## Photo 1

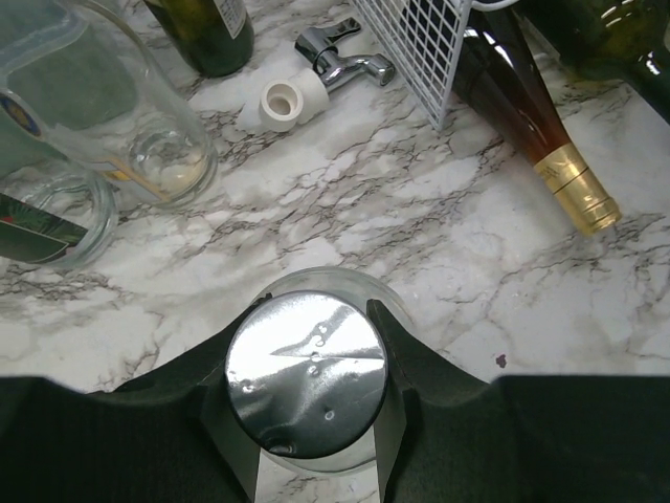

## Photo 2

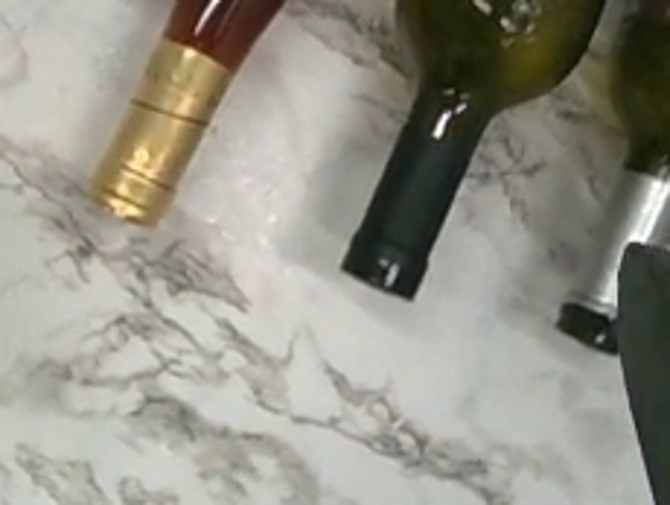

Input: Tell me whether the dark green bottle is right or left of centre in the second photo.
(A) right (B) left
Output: (A) right
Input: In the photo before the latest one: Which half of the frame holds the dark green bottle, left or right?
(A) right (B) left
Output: (B) left
